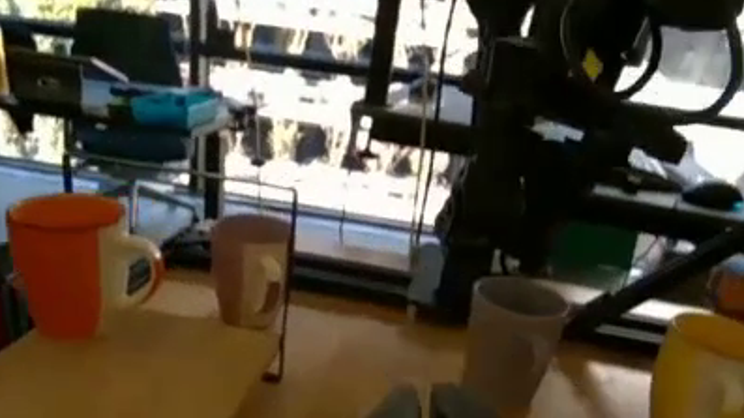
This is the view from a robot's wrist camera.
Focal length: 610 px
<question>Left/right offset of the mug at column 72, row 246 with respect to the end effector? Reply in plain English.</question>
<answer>Approximately 22.8 cm to the left.</answer>
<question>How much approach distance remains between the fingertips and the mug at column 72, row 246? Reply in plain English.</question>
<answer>Close to 33.8 cm.</answer>
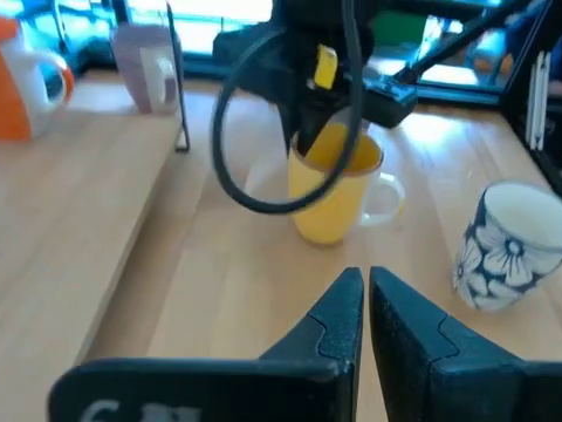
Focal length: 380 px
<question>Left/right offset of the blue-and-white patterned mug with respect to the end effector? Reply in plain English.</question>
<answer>Approximately 15.8 cm to the right.</answer>
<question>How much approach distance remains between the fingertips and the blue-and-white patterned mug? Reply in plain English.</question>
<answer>Close to 19.7 cm.</answer>
